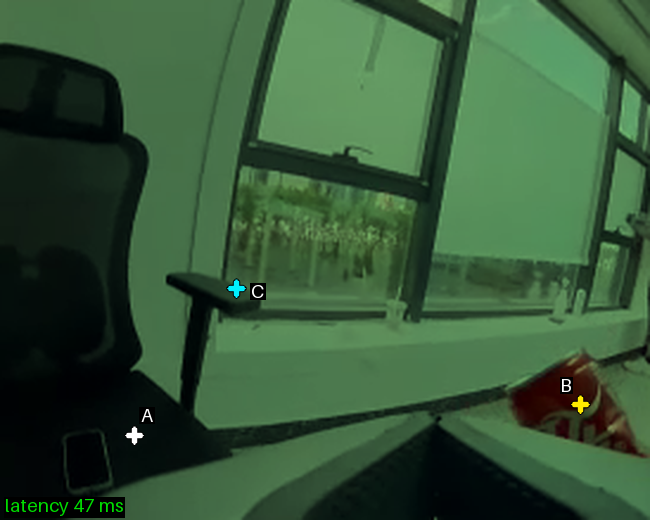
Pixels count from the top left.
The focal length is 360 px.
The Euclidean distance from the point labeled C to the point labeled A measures thirty-four centimetres.
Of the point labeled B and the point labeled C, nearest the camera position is the point labeled B.
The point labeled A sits sixty-four centimetres from the camera.
